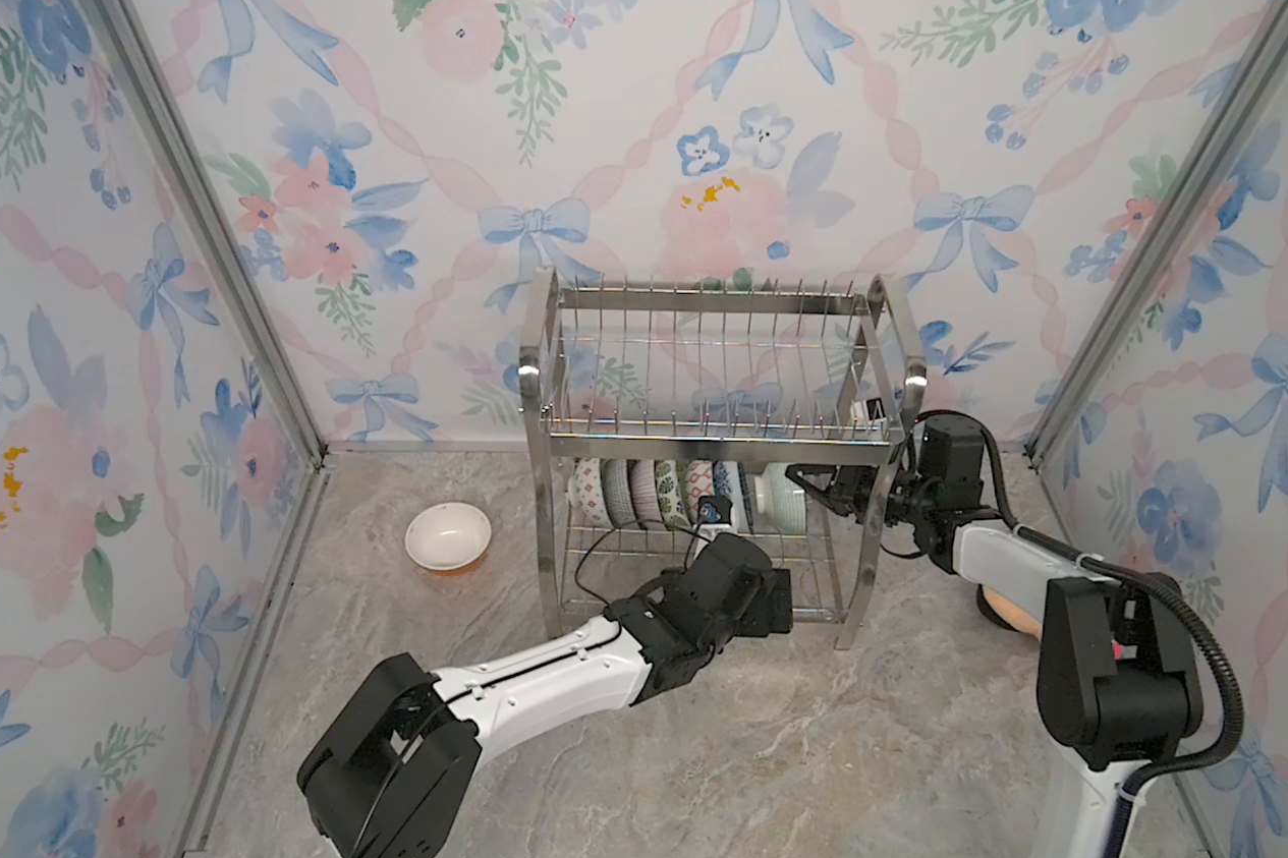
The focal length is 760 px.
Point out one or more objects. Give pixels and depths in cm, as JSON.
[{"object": "white orange bowl", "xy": [453, 539], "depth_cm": 108.4}, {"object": "pink purple glass bowl", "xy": [647, 510], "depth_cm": 102.5}, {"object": "dark blue flower bowl", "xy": [619, 494], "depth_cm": 102.2}, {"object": "green leaf pattern bowl", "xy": [668, 483], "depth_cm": 101.9}, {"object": "green white patterned bowl", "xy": [590, 508], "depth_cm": 102.5}]
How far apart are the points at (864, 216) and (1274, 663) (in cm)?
69.2
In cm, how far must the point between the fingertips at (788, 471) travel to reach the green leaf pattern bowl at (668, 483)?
16.3
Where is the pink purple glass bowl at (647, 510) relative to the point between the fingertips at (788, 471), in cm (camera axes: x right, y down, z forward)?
-17.6, 4.7, 7.4
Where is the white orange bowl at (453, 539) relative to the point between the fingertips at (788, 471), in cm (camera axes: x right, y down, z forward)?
-45.1, 8.8, 13.3
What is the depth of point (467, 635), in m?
1.014
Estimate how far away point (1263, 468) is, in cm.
83.3
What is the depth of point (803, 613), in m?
1.043
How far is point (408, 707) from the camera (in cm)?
52.0
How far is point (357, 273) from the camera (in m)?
1.031
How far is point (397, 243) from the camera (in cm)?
100.0
